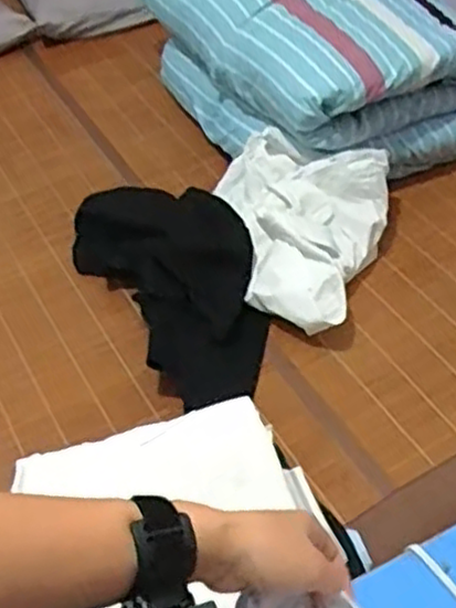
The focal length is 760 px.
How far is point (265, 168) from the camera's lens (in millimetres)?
1324

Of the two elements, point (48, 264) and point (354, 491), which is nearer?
point (354, 491)

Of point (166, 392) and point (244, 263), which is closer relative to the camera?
point (166, 392)

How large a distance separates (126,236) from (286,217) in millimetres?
290

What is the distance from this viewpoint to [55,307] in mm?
1287

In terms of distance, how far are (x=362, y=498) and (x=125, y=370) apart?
41.5 cm

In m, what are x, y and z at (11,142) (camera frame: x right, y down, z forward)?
(-0.469, -0.350, 1.647)

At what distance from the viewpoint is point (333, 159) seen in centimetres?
127.0

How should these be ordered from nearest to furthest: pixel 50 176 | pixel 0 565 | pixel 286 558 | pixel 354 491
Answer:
1. pixel 0 565
2. pixel 286 558
3. pixel 354 491
4. pixel 50 176

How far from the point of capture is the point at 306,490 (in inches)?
37.29

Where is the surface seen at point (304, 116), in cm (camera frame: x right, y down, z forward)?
(12.5, -30.7, 123.1)

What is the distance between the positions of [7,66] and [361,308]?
105.6cm

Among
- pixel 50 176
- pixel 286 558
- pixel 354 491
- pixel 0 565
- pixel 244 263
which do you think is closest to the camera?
pixel 0 565

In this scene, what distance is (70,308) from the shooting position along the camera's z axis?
1282 mm

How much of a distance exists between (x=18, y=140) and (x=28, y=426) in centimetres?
77.0

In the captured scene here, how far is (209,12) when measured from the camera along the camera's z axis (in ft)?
4.644

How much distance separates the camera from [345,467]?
103.8 cm

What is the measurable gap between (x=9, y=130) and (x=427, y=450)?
1.127 m

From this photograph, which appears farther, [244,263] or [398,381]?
[244,263]

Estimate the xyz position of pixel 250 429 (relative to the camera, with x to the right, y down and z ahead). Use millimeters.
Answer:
(25, 143, 860)

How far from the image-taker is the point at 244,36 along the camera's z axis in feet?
4.423

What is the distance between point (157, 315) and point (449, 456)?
50.5 centimetres

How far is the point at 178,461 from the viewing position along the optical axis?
0.836 m
